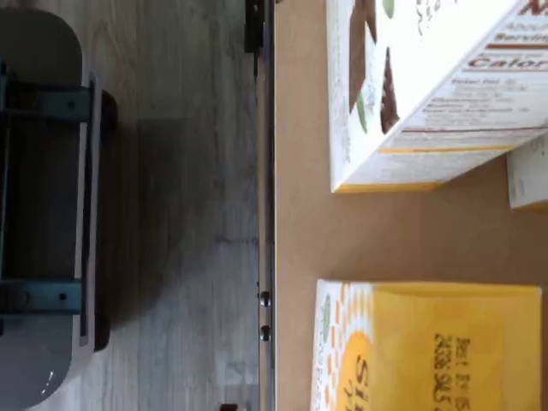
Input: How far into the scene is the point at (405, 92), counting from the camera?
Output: 135 millimetres
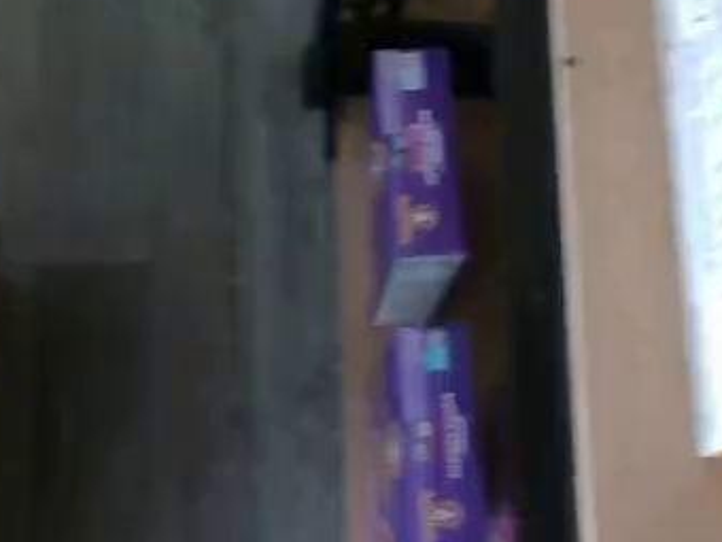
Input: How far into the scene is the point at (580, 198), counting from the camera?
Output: 322 millimetres
